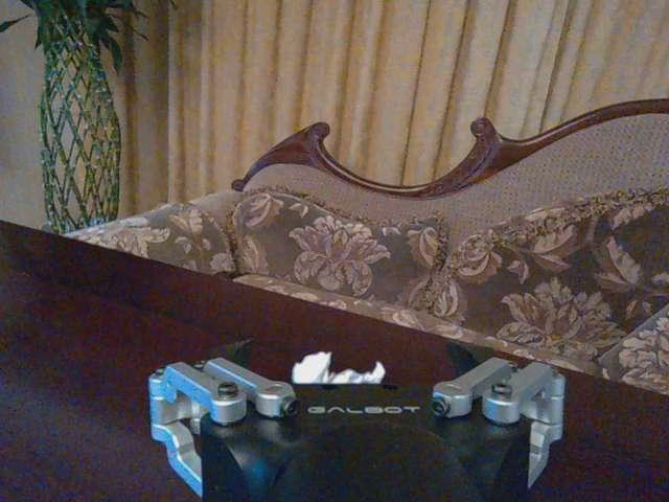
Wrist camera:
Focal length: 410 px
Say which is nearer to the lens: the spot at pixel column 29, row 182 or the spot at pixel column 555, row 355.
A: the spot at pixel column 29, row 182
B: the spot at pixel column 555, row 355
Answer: B
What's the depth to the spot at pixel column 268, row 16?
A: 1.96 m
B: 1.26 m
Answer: A
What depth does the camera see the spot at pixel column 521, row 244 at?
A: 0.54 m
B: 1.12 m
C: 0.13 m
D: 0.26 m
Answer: B
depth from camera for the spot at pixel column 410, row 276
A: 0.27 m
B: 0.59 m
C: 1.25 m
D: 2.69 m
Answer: C
